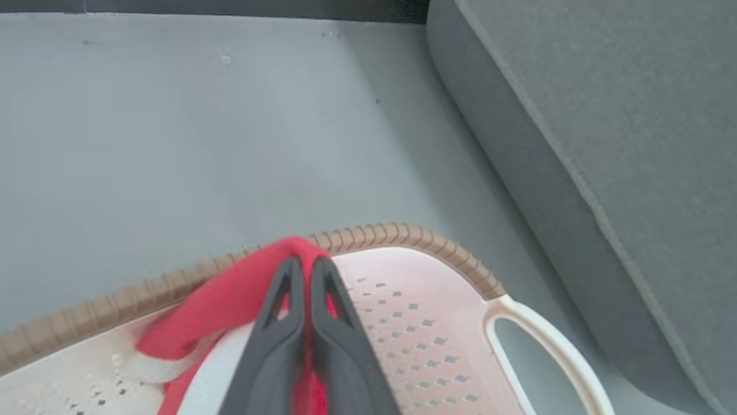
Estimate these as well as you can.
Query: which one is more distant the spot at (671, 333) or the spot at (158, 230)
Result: The spot at (671, 333).
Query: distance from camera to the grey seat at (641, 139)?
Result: About 0.330 metres.
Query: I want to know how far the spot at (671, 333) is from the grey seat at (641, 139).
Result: About 0.163 metres.
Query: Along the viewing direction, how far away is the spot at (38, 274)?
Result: About 0.233 metres.
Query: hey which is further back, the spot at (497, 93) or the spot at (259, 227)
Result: The spot at (497, 93).
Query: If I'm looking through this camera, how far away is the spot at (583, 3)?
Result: About 0.340 metres.
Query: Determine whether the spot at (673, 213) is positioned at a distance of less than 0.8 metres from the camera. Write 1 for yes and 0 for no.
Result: 1
